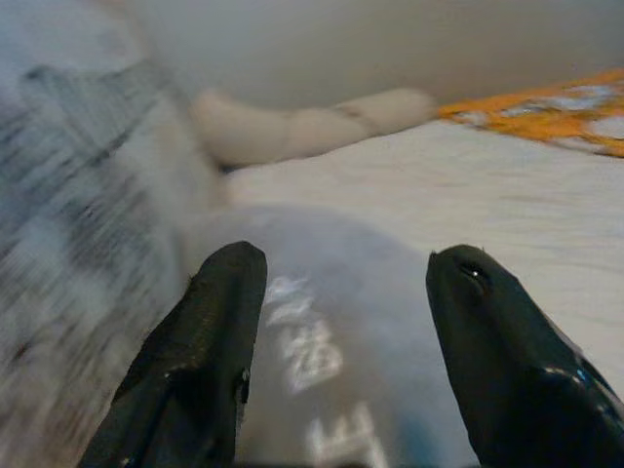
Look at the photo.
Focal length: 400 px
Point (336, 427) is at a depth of 13.5 centimeters.
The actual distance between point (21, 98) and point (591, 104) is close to 130.1 centimeters.
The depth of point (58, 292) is 14.4 centimeters.
